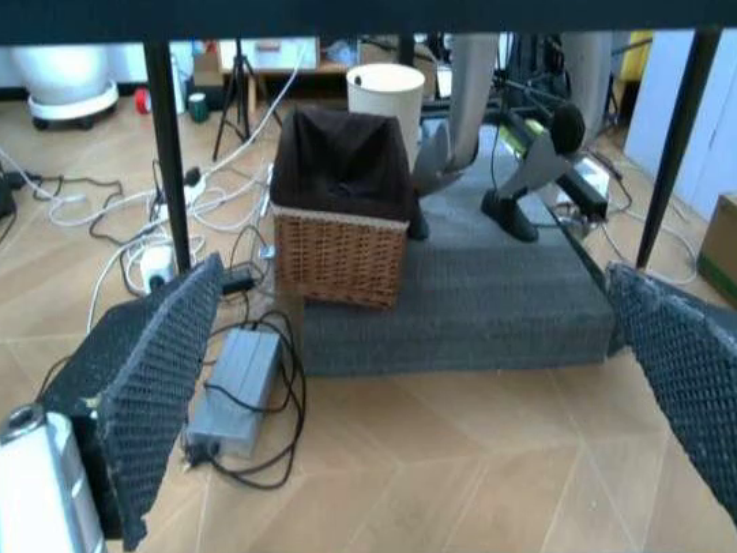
How much farther into the scene does the point at 131,153 lie than the point at 405,76? Tell me briefly.
Close to 0.56 m.
How much farther into the scene does the point at 205,123 lie than the point at 337,362? Tell me briefly.
Close to 1.13 m.
How much farther into the scene does the point at 29,111 lie than the point at 18,343? Tell me briefly.
Close to 1.15 m.
how far away is the point at 642,102 from the camera in this shot
Answer in a sentence.
That's 1.89 m.
If you stretched a string from the point at 18,343 straight to the point at 131,153, how long would it be? Tell me briefly.
approx 0.99 m
